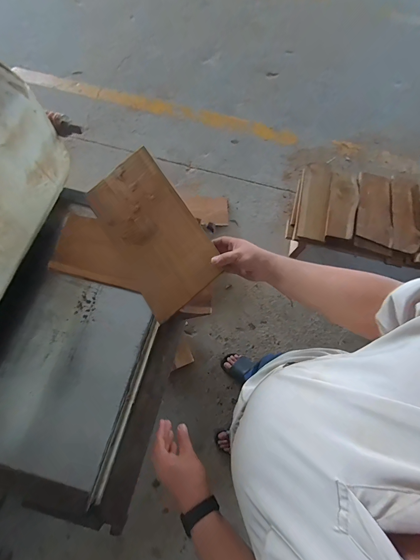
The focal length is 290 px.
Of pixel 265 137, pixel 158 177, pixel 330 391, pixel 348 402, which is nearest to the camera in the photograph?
pixel 348 402

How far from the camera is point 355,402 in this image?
0.888ft

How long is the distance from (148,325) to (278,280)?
321mm

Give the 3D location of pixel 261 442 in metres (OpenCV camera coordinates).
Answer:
(0.063, 0.199, 0.351)

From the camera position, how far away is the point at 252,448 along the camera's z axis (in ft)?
1.189

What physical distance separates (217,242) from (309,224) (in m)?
0.894

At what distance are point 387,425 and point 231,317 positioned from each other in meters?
1.252

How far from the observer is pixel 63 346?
663 mm

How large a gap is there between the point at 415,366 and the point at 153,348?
545 mm

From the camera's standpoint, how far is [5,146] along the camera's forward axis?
0.525 meters

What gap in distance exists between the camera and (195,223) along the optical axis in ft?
2.160

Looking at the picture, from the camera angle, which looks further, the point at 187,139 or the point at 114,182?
the point at 187,139

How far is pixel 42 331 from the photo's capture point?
0.665 meters

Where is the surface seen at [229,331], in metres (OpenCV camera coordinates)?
(0.097, 0.262, 1.466)

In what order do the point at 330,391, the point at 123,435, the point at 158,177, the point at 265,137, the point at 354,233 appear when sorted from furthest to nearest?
the point at 265,137, the point at 354,233, the point at 158,177, the point at 123,435, the point at 330,391

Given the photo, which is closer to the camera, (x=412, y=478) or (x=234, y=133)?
(x=412, y=478)

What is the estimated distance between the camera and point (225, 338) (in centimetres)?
145.6

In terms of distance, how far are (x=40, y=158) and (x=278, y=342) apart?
1240 millimetres

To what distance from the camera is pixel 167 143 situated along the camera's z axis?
197.4 cm

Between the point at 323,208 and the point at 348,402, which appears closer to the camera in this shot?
the point at 348,402

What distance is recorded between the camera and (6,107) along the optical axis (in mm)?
524

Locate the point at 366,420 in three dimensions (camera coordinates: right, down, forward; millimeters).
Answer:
(137, 123, 252)

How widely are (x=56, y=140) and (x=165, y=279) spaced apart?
1.331 ft
